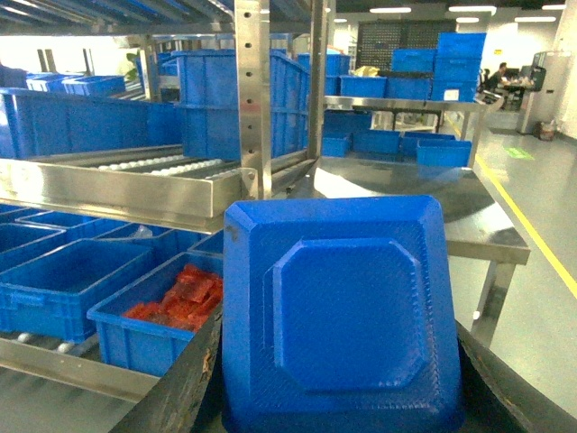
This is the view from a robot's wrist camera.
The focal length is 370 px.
Between the point at (172, 316) and the point at (16, 141), how far is it (cm)? Digits only. -> 59.6
Next: the point at (442, 306) or the point at (122, 342), which is closer to the camera? -> point at (442, 306)
Find any bottom shelf and give the pixel. -> (54, 362)
